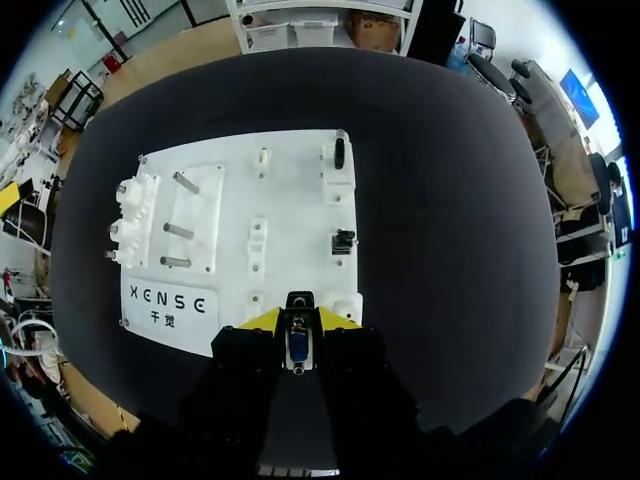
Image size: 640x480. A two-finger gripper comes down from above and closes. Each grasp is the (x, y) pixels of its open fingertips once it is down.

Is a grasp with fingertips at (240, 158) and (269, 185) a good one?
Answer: No

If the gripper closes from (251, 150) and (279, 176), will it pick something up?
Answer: Yes

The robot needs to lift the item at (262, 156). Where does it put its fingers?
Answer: [[249, 160], [277, 170]]

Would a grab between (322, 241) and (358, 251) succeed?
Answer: Yes

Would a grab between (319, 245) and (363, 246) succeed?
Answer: Yes

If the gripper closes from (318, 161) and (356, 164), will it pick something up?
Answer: Yes

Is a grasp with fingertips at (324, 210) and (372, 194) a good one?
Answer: No

